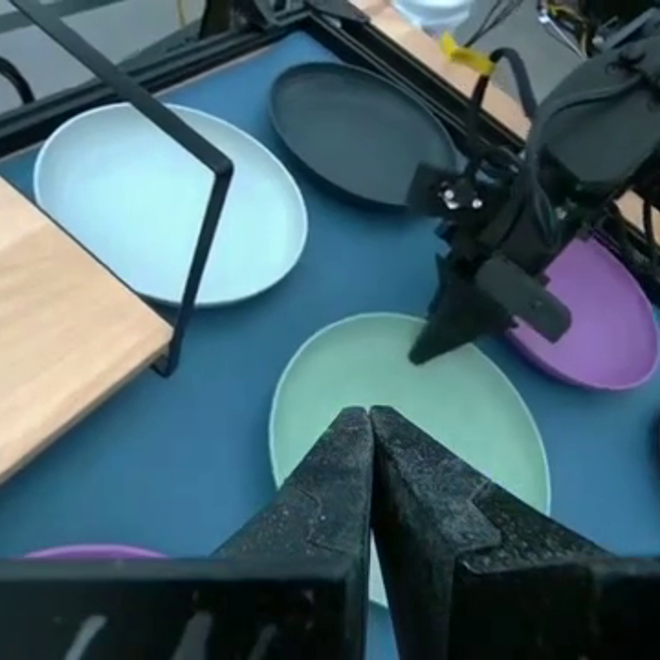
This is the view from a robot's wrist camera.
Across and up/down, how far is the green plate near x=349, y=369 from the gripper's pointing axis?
0.009 meters right and 0.109 meters down.
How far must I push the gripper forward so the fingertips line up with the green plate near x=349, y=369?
0.287 meters forward.
